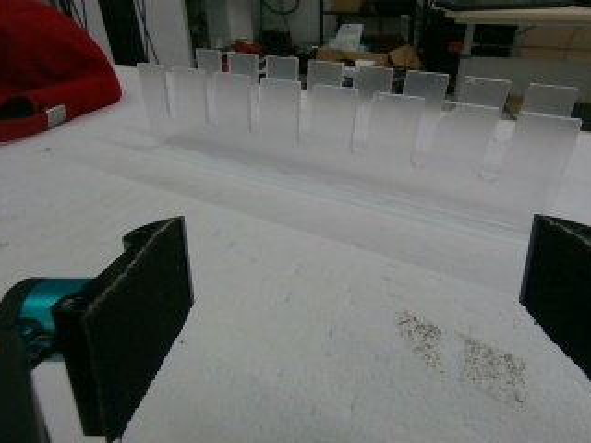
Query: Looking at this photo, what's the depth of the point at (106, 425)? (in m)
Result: 0.06
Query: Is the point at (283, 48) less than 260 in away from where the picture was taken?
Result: yep
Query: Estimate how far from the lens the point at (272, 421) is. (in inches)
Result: 5
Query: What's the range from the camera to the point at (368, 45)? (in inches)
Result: 101
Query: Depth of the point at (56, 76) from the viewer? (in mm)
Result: 405
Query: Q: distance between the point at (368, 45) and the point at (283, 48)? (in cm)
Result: 80
